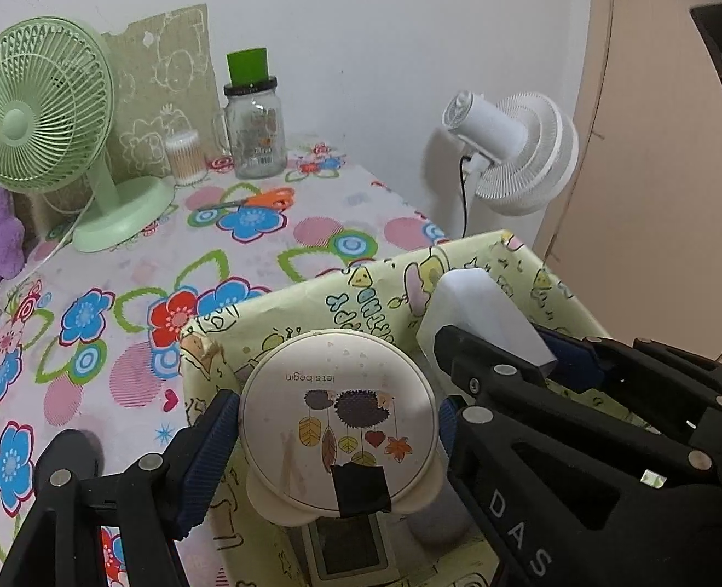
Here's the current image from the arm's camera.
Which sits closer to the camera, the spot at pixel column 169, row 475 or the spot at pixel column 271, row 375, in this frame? The spot at pixel column 169, row 475
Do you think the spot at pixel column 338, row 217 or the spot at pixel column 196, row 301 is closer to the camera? The spot at pixel column 196, row 301
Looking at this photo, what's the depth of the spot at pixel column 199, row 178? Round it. ~46 cm
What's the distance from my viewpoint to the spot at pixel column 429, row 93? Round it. ~63 cm
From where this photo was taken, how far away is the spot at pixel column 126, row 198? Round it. ~39 cm
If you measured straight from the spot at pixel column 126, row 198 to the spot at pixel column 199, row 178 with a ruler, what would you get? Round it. ~12 cm
